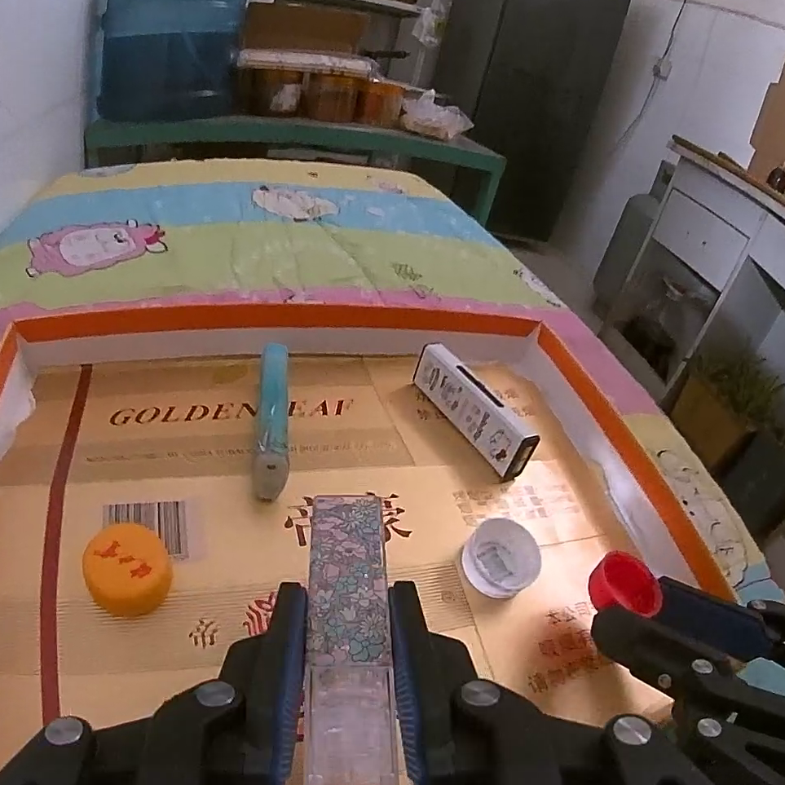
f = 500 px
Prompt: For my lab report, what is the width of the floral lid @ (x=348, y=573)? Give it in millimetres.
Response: approximately 19 millimetres

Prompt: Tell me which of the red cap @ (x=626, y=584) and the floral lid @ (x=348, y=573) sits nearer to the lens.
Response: the floral lid

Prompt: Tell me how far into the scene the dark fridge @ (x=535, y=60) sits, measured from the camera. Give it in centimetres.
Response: approximately 134.2 centimetres

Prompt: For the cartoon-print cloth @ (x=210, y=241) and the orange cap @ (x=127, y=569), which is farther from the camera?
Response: the cartoon-print cloth

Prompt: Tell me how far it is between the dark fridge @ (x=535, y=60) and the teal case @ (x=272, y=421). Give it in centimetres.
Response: approximately 205.9 centimetres

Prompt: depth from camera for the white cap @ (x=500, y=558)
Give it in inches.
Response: approximately 7.2 inches

